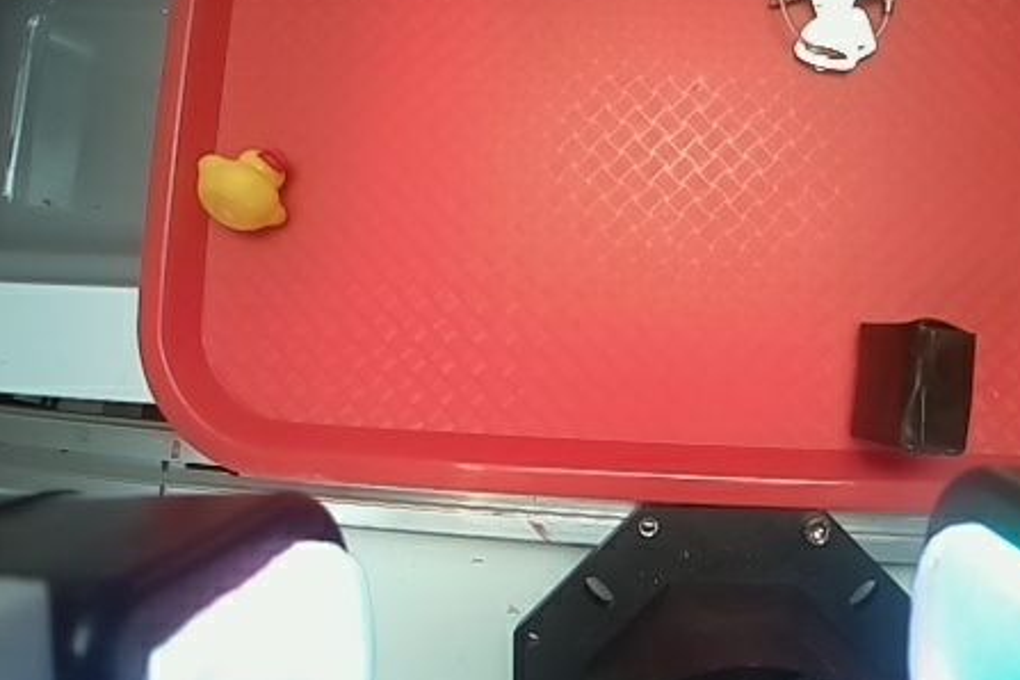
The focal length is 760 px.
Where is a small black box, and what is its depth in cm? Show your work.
Pixel: (913, 386)
Edge pixels: (908, 451), (919, 319)
Apparent span = sqrt((919 - 908)**2 + (451 - 319)**2) = 132 px
Real span ~ 4.1 cm
Distance = focal length * real span / apparent span = 760 * 4.1 / 132 = 23.6 cm
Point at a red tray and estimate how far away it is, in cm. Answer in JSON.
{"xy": [608, 395], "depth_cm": 28.5}
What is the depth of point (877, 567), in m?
0.263
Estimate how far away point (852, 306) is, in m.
0.285
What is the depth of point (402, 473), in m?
0.275
